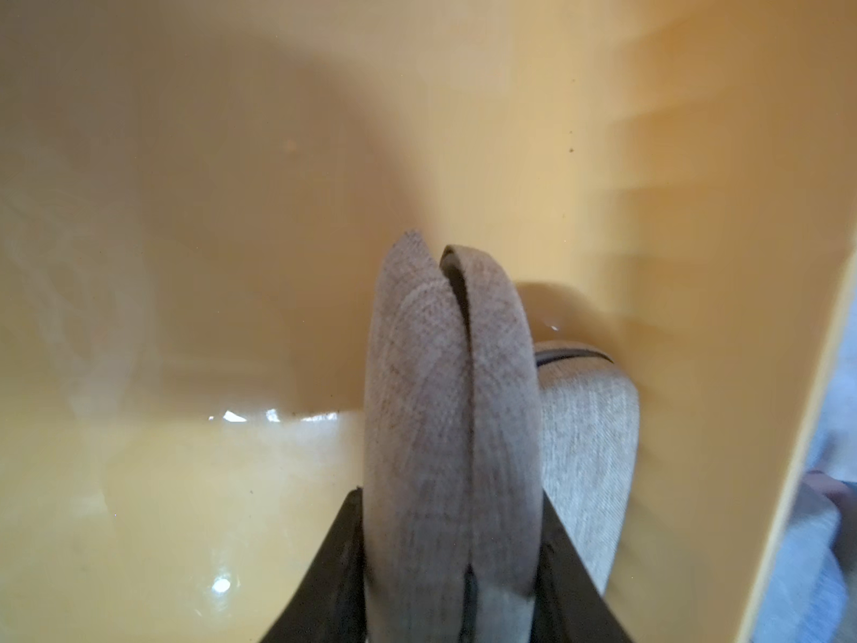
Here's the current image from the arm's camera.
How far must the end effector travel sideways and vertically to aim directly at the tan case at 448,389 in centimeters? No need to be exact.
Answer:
0 cm right, then 5 cm up
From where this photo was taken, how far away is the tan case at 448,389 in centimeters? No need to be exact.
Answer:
around 6 cm
